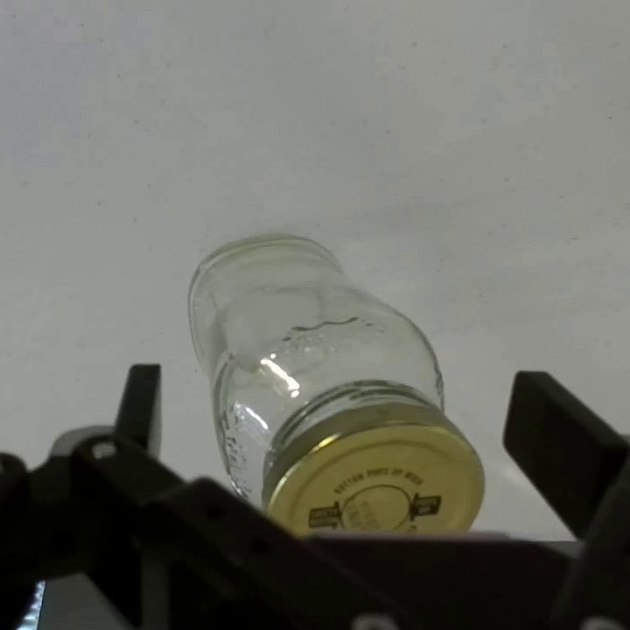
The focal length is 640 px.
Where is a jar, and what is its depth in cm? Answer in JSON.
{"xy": [318, 336], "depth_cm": 21.4}
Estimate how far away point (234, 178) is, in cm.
32.3
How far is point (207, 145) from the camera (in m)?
0.316
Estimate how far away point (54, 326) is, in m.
0.339
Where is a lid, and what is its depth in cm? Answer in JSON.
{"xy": [375, 477], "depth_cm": 18.2}
